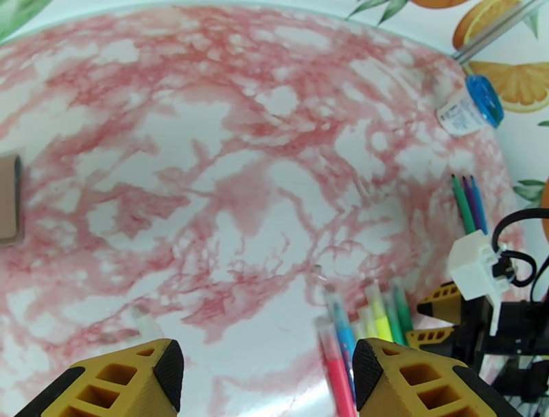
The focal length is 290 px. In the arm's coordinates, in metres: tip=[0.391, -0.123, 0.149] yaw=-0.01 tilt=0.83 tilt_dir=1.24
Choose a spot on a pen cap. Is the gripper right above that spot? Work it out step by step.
Pen cap: at (324, 326)
Spot straight below the gripper: (212, 321)
Offset right in the image ≈ 0.103 m
Offset up in the image ≈ -0.007 m
Image right, in the arm's axes = (cos(yaw), sin(yaw)) = (cos(-0.01), sin(-0.01)) = (1.000, -0.010)
Image up, in the arm's axes = (-sin(yaw), cos(yaw)) = (0.010, 1.000)
Move = offset right × image right + offset up × image up = 0.103 × (1.000, -0.010) + (-0.007) × (0.010, 1.000) = (0.103, -0.008) m
Goal = tip + move = (0.391, -0.123) + (0.103, -0.008) = (0.494, -0.131) m
Distance to move = √(0.103² + (-0.008)²) = 0.103 m
Lined up (within 0.02 m)? 0.103 ≥ 0.02, so no
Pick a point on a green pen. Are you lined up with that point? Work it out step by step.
Green pen: at (458, 190)
Spot straight below the gripper: (212, 321)
Offset right in the image ≈ 0.353 m
Offset up in the image ≈ 0.162 m
Image right, in the arm's axes = (cos(yaw), sin(yaw)) = (cos(-0.01), sin(-0.01)) = (1.000, -0.010)
Image up, in the arm's axes = (-sin(yaw), cos(yaw)) = (0.010, 1.000)
Move = offset right × image right + offset up × image up = 0.353 × (1.000, -0.010) + 0.162 × (0.010, 1.000) = (0.355, 0.158) m
Goal = tip + move = (0.391, -0.123) + (0.355, 0.158) = (0.746, 0.035) m
Distance to move = √(0.355² + 0.158²) = 0.389 m
Lined up (within 0.02 m)? 0.389 ≥ 0.02, so no
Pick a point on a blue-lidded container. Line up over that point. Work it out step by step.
Blue-lidded container: at (473, 109)
Spot straight below the gripper: (212, 321)
Offset right in the image ≈ 0.352 m
Offset up in the image ≈ 0.271 m
Image right, in the arm's axes = (cos(yaw), sin(yaw)) = (cos(-0.01), sin(-0.01)) = (1.000, -0.010)
Image up, in the arm's axes = (-sin(yaw), cos(yaw)) = (0.010, 1.000)
Move = offset right × image right + offset up × image up = 0.352 × (1.000, -0.010) + 0.271 × (0.010, 1.000) = (0.355, 0.267) m
Goal = tip + move = (0.391, -0.123) + (0.355, 0.267) = (0.746, 0.144) m
Distance to move = √(0.355² + 0.267²) = 0.444 m
Lined up before moving (within 0.02 m)? 0.444 ≥ 0.02, so no
